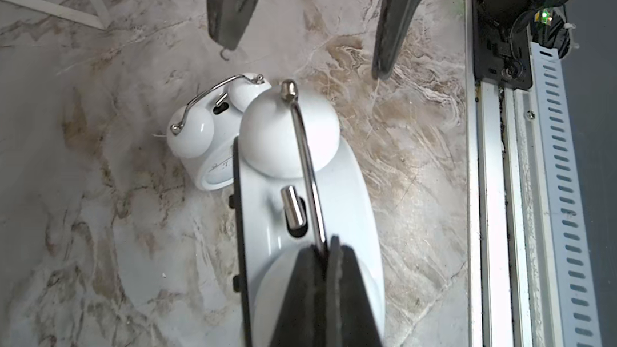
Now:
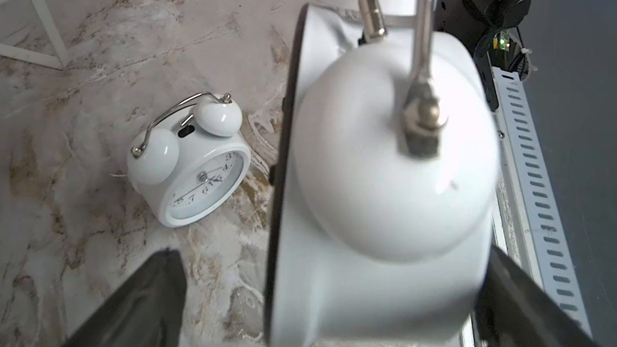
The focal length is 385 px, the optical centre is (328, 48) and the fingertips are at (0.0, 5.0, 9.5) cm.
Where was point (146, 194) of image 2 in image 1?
[185, 163]
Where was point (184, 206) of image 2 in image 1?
[219, 171]
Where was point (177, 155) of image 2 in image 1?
[212, 132]
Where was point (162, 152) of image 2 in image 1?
[198, 129]
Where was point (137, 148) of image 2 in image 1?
[176, 126]
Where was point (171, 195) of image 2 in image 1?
[207, 166]
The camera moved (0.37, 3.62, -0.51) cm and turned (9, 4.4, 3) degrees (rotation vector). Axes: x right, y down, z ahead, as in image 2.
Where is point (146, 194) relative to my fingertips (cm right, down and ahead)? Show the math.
Same point in image 1: (185, 163)
Lens distortion: small
Corrected for the turn = (185, 163) rotated by (-9, -4.4, -3) degrees = (148, 247)
Parallax in y = 247 - 194 = 53 px
Pixels from centre = 247 - 48 = 199 px
Depth = (focal length · move down - pixels from centre · move ahead) / parallax = (385 · 3.62 - 199 · (-0.51)) / 53 = (1393.7 - (-101.49)) / 53 = 1495.19 / 53 = 28.2 cm
Right of the camera ≈ -13.3 cm
Down from the camera ≈ 10.0 cm
Offset = (right, down, depth) - fingertips = (-13.3, 10.0, 28.2) - (0.0, 5.0, 9.5) = (-13.3, 5.0, 18.7) cm
Between the fingers? no
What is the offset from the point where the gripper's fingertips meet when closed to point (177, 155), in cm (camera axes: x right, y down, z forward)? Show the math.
Same point in image 1: (212, 132)
Lens distortion: small
Corrected for the turn = (212, 132) rotated by (-9, -4.4, -3) degrees = (179, 209)
Parallax in y = 209 - 155 = 54 px
Pixels from centre = 209 - 48 = 161 px
Depth = (focal length · move down - pixels from centre · move ahead) / parallax = (385 · 3.62 - 161 · (-0.51)) / 54 = (1393.7 - (-82.11)) / 54 = 1475.81 / 54 = 27.3 cm
Right of the camera ≈ -10.7 cm
Down from the camera ≈ 7.1 cm
Offset = (right, down, depth) - fingertips = (-10.7, 7.1, 27.3) - (0.0, 5.0, 9.5) = (-10.7, 2.1, 17.8) cm
Between the fingers? no
